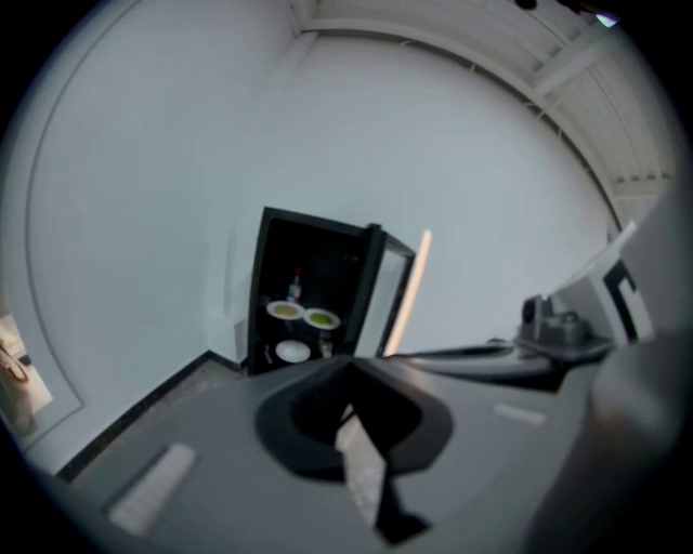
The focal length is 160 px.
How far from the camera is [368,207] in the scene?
0.806 metres

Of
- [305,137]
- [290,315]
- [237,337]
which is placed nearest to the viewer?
[290,315]

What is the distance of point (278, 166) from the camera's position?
784 millimetres

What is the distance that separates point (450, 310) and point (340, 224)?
824 millimetres

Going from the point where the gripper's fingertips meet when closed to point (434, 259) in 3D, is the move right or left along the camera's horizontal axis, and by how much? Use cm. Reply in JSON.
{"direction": "right", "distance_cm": 46.5}

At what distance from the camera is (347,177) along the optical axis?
78.7 cm

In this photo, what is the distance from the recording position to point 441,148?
0.727m

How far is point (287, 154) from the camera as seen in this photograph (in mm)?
771

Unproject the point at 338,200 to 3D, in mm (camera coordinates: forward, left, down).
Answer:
(808, 52, -403)

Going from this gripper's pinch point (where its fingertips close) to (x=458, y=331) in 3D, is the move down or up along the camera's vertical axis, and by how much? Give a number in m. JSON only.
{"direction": "down", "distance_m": 0.291}

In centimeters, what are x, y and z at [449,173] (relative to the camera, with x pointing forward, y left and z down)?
(74.9, -57.9, -59.3)

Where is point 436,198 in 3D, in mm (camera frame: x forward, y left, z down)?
(778, -484, -432)

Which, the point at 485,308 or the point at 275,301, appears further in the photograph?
the point at 485,308

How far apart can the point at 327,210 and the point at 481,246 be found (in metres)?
0.913

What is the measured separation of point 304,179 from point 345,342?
32.84 inches

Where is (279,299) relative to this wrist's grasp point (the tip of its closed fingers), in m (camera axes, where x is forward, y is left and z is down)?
(0.622, 0.330, 0.050)

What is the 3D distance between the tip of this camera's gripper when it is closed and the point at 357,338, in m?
0.403

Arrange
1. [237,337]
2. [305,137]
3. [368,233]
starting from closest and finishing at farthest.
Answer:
[368,233] → [305,137] → [237,337]

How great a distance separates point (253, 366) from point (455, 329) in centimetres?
110.4

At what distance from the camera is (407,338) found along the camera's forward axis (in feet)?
2.978

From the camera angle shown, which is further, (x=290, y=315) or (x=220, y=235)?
(x=220, y=235)

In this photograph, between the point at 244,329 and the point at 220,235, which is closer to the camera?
the point at 220,235

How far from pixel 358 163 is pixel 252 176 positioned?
62.0cm

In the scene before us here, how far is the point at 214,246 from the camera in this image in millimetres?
796

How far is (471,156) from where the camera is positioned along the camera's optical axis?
717 mm

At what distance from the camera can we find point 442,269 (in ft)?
2.745

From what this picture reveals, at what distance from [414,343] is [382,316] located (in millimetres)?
324
